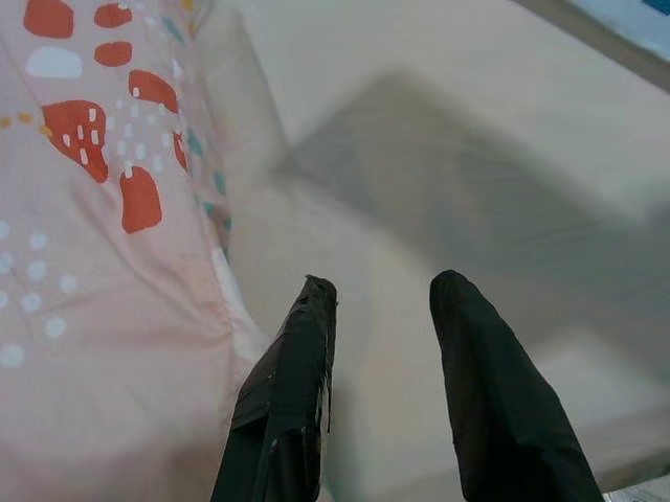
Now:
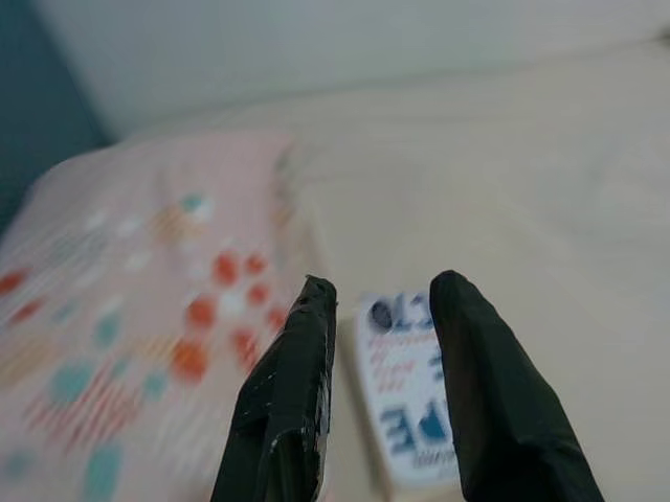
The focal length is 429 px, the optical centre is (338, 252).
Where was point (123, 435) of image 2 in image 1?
out of view
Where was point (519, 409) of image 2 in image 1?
on the gripper
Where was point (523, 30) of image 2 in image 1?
out of view
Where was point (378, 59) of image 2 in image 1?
out of view
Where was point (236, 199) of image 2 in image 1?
out of view
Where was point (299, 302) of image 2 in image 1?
on the gripper
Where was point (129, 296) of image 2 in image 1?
out of view
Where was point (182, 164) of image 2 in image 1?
out of view
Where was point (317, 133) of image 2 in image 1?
out of view
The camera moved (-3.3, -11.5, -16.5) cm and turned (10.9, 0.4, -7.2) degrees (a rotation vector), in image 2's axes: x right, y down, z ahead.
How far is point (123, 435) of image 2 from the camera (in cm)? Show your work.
Match in image 1: out of view, so can't triangulate
Estimated depth ~ 28.9 cm
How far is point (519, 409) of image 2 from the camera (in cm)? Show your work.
Match in image 1: it moves with the camera, so can't triangulate
Estimated depth ~ 6.4 cm
